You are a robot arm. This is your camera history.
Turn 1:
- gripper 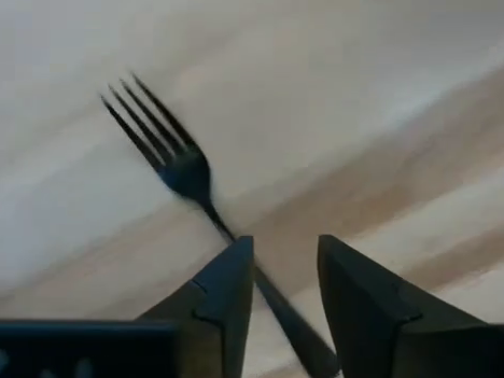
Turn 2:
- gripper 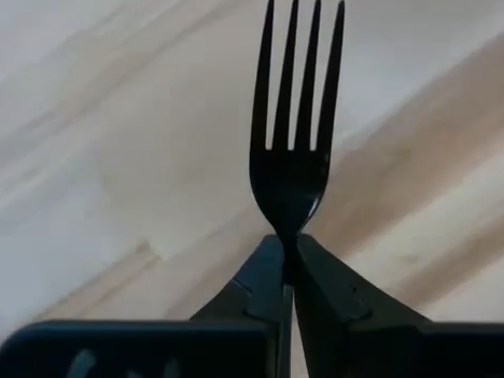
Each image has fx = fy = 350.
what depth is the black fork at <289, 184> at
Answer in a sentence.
The estimated depth of the black fork at <289, 184> from the camera is 3.9 in.

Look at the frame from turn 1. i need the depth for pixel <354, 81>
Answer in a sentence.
The z-distance from the camera to pixel <354, 81> is 6.4 in.

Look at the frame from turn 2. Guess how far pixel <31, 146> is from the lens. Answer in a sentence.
The depth of pixel <31, 146> is 4.9 in.

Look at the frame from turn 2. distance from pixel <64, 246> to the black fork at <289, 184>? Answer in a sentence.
The real-world distance between pixel <64, 246> and the black fork at <289, 184> is approximately 3.6 in.

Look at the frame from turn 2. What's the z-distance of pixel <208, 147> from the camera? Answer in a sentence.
The photo places pixel <208, 147> at a depth of 5.2 in.

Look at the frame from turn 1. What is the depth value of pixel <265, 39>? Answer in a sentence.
Pixel <265, 39> sits 6.4 in from the camera.

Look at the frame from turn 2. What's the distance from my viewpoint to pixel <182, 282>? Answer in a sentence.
Along the camera's viewing axis, pixel <182, 282> is 5.5 in out.

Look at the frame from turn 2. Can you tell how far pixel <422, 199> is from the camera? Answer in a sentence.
Pixel <422, 199> has a depth from the camera of 5.7 in.

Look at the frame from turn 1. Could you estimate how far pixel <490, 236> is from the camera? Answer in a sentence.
The camera is separated from pixel <490, 236> by 6.7 in.

